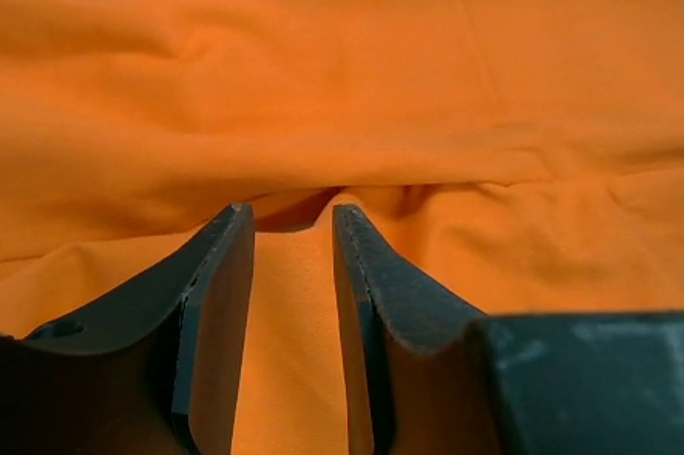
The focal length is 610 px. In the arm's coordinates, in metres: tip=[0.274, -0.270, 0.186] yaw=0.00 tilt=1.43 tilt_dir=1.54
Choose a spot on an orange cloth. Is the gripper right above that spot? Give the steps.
Orange cloth: pixel (567, 133)
Spot straight below the gripper: (236, 345)
Error right in the image ≈ 0.185 m
Error up in the image ≈ 0.125 m
Image right, in the arm's axes = (cos(yaw), sin(yaw)) = (cos(0.00), sin(0.00)) = (1.000, 0.000)
Image up, in the arm's axes = (-sin(yaw), cos(yaw)) = (0.000, 1.000)
Move = error right * image right + error up * image up = 0.185 * (1.000, 0.000) + 0.125 * (0.000, 1.000) = (0.185, 0.125) m
Target = tip + move = (0.274, -0.270) + (0.185, 0.125) = (0.459, -0.145) m
Length of the move = sqrt(0.185^2 + 0.125^2) = 0.223 m
Lined up (within 0.02 m)? 0.223 >= 0.02, so no
